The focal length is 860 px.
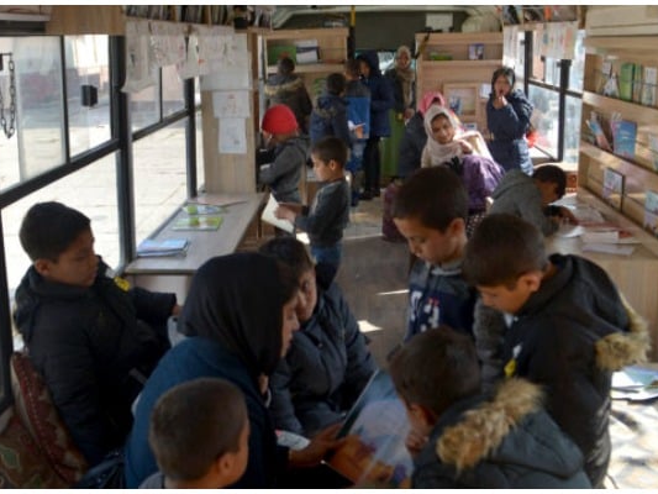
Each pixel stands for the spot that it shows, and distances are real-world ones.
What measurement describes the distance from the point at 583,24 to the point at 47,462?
15.3ft

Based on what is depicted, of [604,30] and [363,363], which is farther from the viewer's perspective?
[604,30]

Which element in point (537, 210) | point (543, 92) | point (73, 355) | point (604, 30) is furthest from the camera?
point (543, 92)

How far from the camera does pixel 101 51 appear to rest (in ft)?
13.5

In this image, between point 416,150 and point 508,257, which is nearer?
point 508,257

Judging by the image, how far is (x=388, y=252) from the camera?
7.15m

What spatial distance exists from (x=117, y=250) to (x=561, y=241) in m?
2.38

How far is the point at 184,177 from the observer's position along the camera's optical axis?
244 inches

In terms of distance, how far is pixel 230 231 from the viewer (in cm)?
493

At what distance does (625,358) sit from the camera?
184 centimetres

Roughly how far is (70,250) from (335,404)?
911mm

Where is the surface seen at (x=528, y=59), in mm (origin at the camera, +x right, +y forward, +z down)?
(2093, 8943, -1957)

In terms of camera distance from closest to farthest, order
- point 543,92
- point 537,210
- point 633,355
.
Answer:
1. point 633,355
2. point 537,210
3. point 543,92

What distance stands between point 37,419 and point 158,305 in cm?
63

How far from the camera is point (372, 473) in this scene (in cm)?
200

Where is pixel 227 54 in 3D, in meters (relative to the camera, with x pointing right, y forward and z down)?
(-0.67, 5.66, -1.27)

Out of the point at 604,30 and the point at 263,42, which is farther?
the point at 263,42

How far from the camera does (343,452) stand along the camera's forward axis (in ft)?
6.86

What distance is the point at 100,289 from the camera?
2572mm

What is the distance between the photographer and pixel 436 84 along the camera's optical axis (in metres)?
9.68

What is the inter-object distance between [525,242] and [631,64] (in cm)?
365

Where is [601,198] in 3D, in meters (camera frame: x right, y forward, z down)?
(1.82, 5.69, -0.32)

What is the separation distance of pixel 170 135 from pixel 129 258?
162cm
